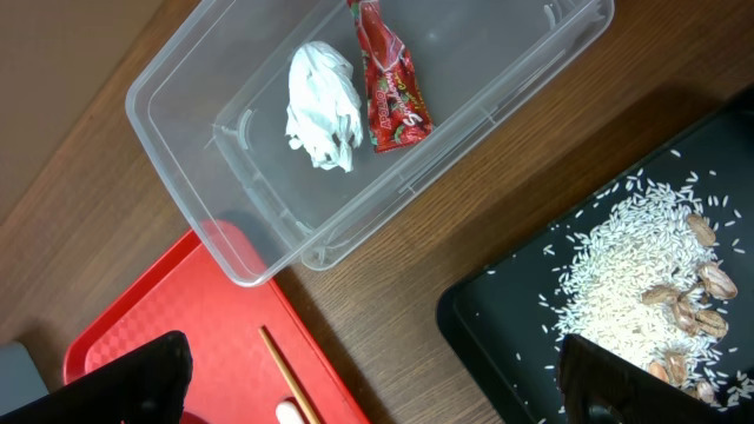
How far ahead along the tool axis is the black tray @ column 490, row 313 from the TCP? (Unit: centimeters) 17 cm
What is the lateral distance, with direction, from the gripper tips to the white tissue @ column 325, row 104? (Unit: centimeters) 4 cm left
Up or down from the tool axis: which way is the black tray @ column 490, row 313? Down
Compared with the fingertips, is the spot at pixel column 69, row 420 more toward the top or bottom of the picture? Bottom
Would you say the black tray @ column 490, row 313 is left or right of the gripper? Right
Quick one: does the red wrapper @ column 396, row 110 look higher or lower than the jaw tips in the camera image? Higher
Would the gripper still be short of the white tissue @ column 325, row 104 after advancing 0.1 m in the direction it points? Yes
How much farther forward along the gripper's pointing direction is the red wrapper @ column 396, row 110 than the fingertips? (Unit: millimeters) 241 mm
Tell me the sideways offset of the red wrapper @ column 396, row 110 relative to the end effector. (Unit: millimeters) 17 mm right
